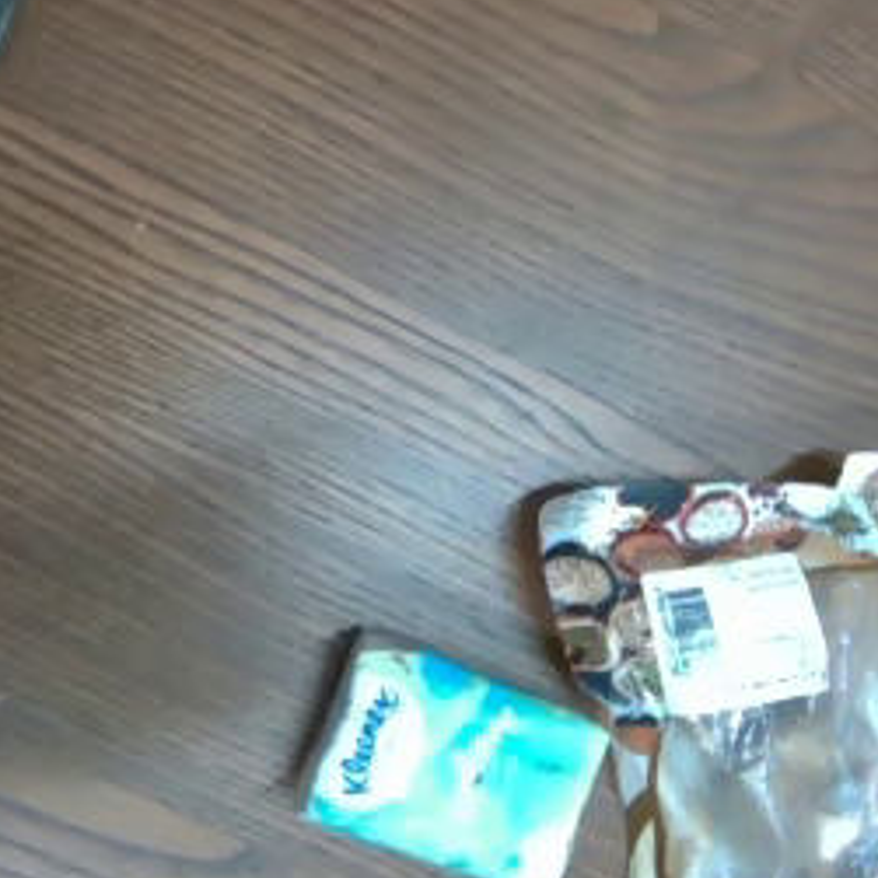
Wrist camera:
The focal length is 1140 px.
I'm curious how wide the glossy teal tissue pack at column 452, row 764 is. 5.2 cm
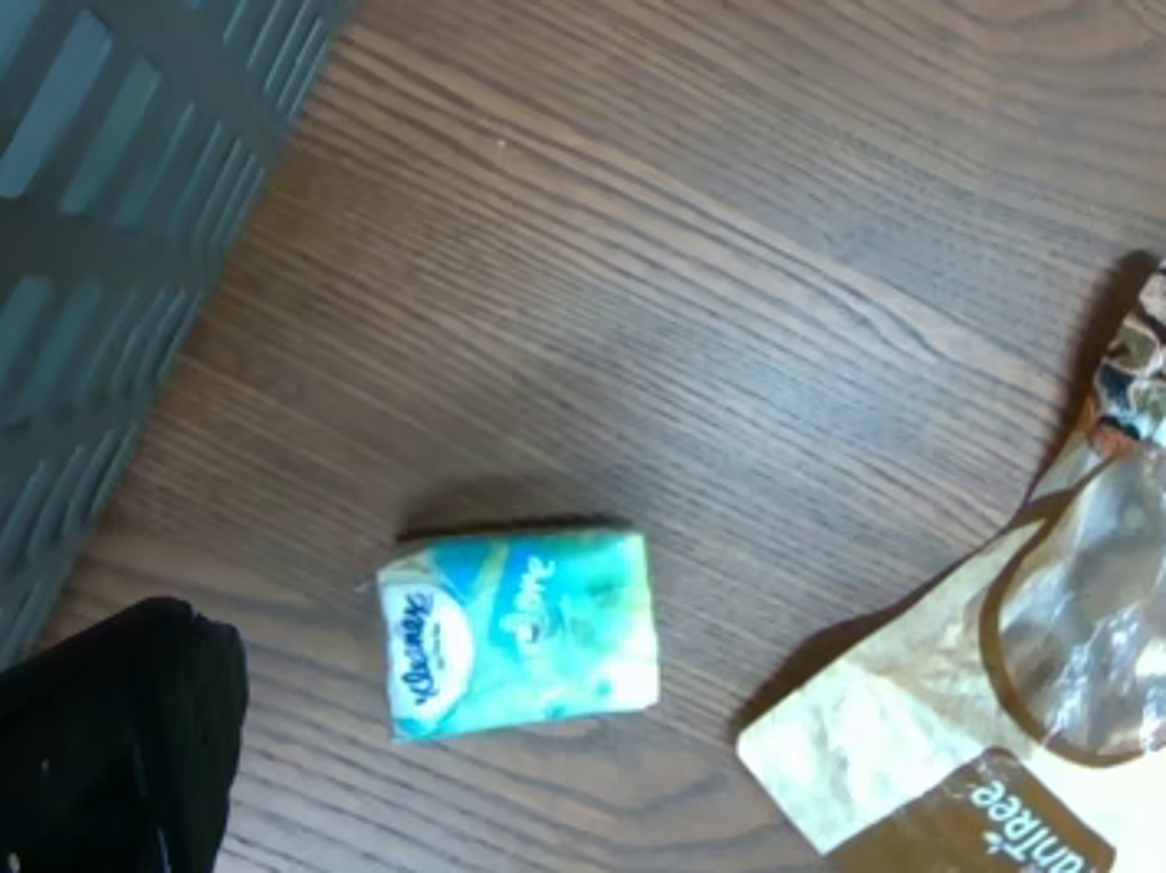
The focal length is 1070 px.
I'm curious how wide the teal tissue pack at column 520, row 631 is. 7.3 cm
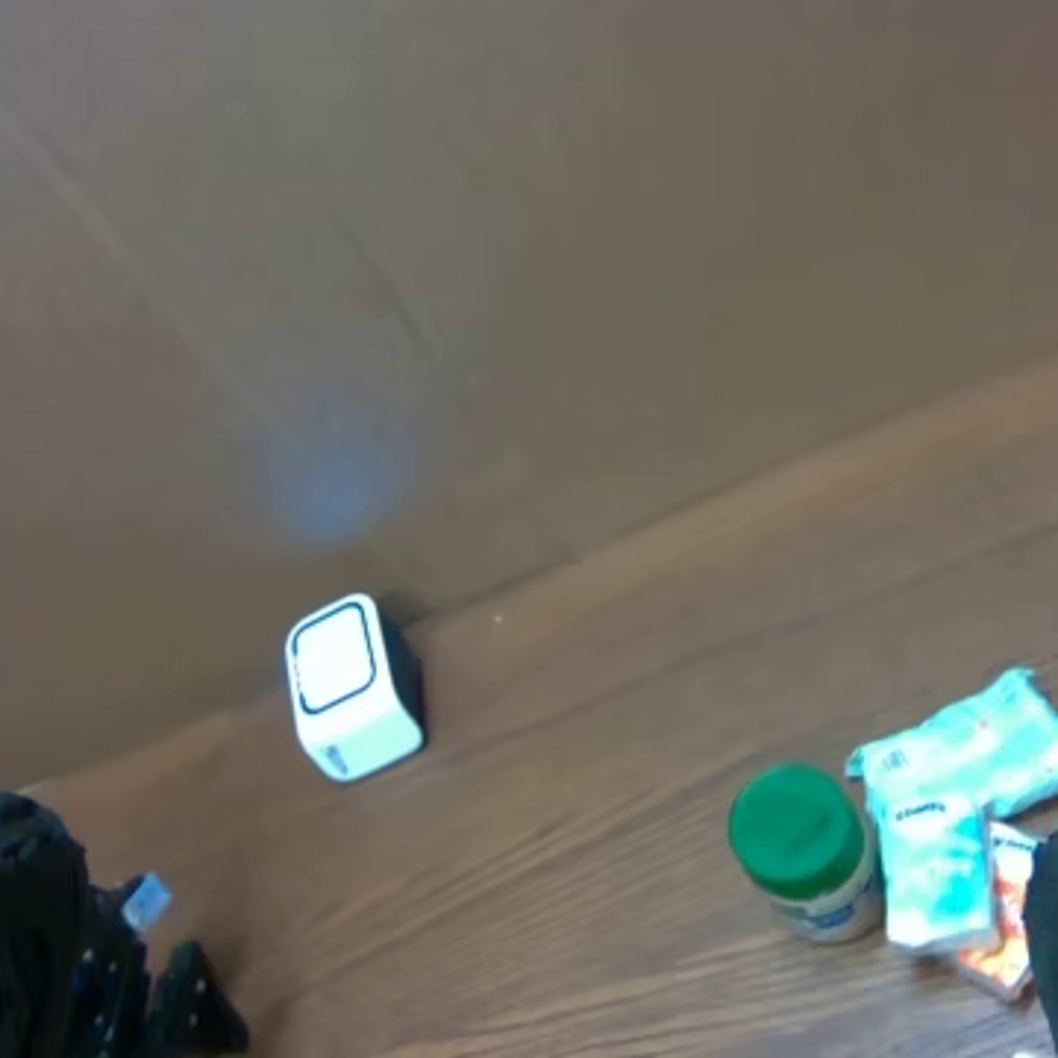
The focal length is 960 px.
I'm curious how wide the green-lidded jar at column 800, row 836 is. 6.2 cm
